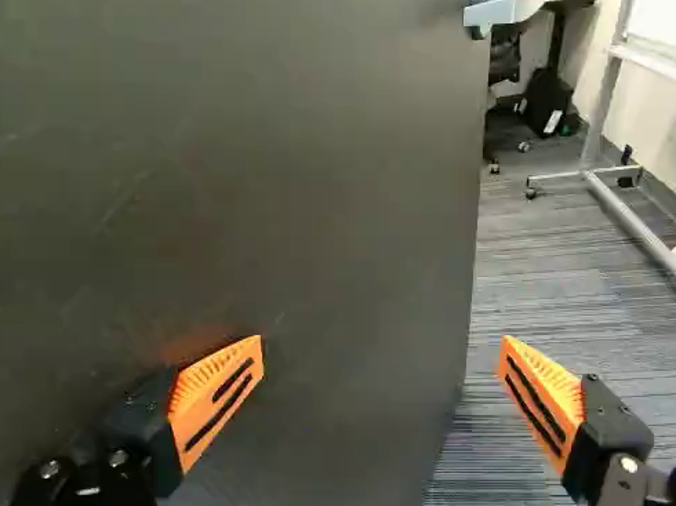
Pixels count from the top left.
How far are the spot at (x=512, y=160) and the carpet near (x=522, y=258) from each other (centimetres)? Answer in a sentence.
distance from the spot at (x=512, y=160) to the carpet near (x=522, y=258) is roughly 97 cm
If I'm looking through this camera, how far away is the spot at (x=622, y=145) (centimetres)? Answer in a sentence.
Measured from the camera, the spot at (x=622, y=145) is 168 cm away.
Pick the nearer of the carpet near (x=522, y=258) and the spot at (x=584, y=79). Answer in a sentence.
Of the carpet near (x=522, y=258) and the spot at (x=584, y=79), the lower depth value goes to the carpet near (x=522, y=258).
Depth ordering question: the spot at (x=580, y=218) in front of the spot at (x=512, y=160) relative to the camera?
Yes
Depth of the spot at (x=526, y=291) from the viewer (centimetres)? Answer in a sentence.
The camera's distance to the spot at (x=526, y=291) comes out to 123 cm.
